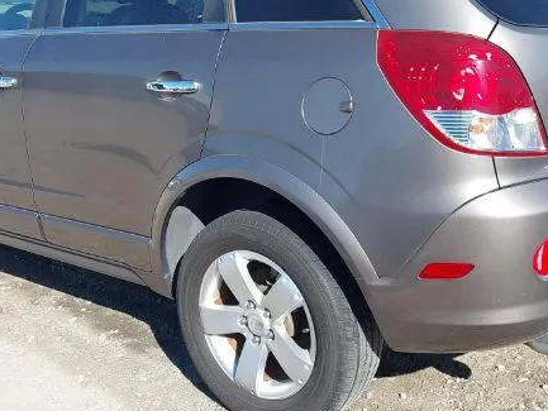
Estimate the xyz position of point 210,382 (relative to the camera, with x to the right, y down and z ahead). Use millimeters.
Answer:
(-240, 667, 3262)

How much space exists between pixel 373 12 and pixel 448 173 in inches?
22.7

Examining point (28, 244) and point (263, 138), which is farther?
point (28, 244)

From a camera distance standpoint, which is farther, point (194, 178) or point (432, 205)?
point (194, 178)

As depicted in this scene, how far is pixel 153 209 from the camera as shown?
3264 millimetres

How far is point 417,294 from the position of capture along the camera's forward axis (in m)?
2.66

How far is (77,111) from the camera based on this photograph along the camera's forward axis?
342 cm

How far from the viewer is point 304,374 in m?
2.98

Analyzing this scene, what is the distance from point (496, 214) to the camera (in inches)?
98.7

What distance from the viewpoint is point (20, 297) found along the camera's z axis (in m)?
4.37

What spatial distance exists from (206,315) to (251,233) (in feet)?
1.42

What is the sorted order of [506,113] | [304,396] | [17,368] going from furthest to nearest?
1. [17,368]
2. [304,396]
3. [506,113]

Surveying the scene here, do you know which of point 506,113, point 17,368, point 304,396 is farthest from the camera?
point 17,368

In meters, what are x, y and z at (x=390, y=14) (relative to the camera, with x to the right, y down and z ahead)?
(0.36, -0.60, 2.65)

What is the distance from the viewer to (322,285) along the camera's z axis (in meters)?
2.82

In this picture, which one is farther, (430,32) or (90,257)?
(90,257)

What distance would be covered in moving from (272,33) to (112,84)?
76cm

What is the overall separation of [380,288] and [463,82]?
26.9 inches

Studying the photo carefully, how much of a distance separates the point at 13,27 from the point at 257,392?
2.00 m

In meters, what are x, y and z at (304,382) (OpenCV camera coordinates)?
(0.10, 0.61, 2.99)

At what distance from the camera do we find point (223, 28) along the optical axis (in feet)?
9.98

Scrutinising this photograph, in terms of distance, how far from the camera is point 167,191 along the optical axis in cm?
317

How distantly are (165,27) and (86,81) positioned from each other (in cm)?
41
